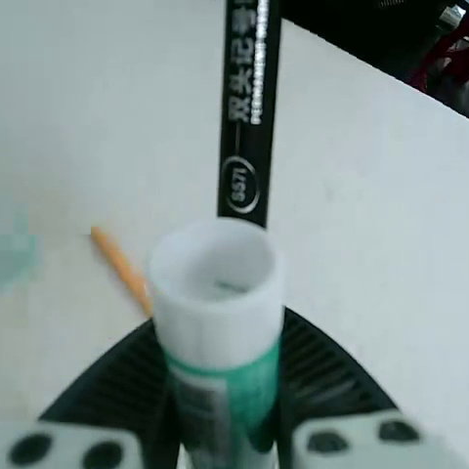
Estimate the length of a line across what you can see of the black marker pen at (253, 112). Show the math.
True span ~ 1.2 cm
Endpoints: (221, 111), (273, 113)
Span in the image = sqrt((273 - 221)**2 + (113 - 111)**2) = 52 px
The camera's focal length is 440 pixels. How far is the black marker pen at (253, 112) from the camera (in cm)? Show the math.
Distance from the camera = focal length * true span / span in the image = 440 * 1.2 / 52 = 10.2 cm
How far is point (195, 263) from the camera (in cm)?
8.9
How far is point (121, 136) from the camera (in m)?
0.336
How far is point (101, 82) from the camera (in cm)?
34.5
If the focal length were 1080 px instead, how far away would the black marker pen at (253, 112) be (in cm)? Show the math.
Distance from the camera = focal length * true span / span in the image = 1080 * 1.2 / 52 = 24.9 cm
